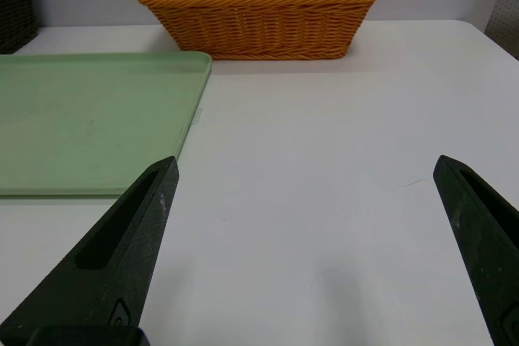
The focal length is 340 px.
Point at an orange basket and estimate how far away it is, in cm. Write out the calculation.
Location: (233, 25)
Opposite edges: (163, 25), (359, 25)
Apparent span = 359 - 163 = 196 px
Physical span ≈ 24.4 cm
Depth = focal length · physical span / apparent span = 340 · 24.4 / 196 = 42.3 cm
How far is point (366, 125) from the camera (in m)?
0.332
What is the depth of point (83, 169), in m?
0.292
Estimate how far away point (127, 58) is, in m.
0.454
